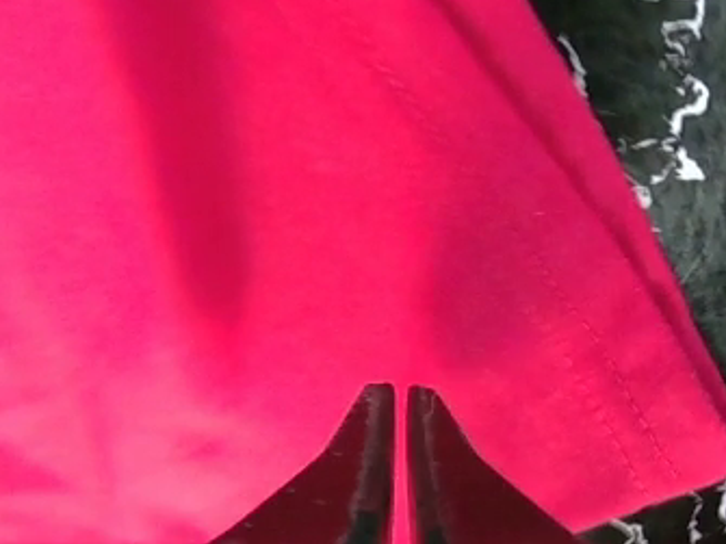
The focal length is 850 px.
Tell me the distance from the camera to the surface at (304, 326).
0.164 meters.
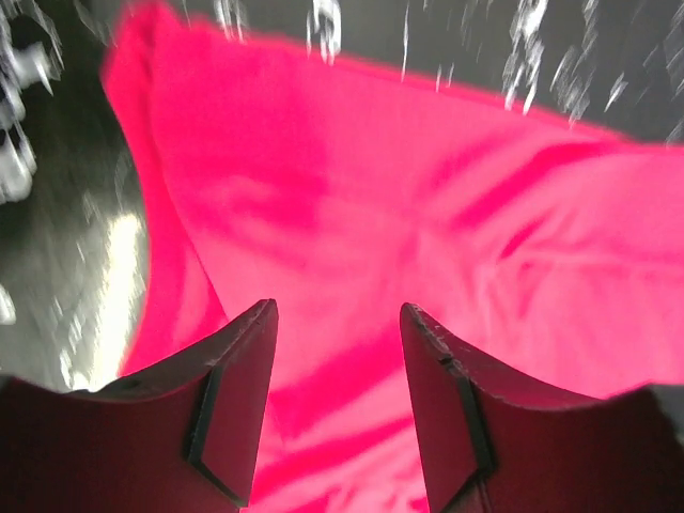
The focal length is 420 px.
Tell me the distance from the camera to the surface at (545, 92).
0.267 meters.
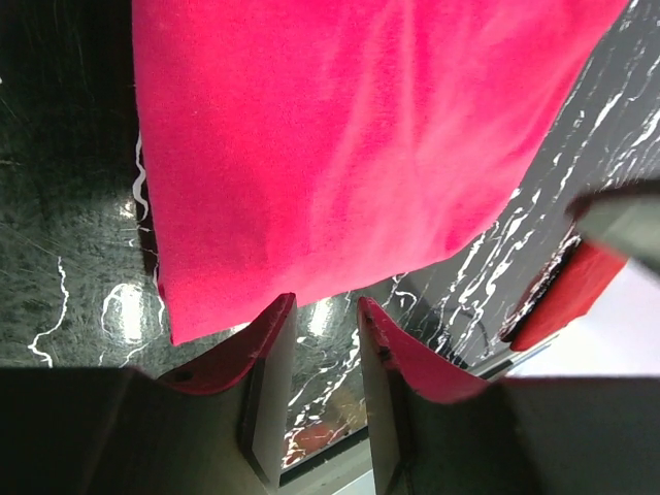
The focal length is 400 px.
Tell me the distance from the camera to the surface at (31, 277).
0.134 meters.
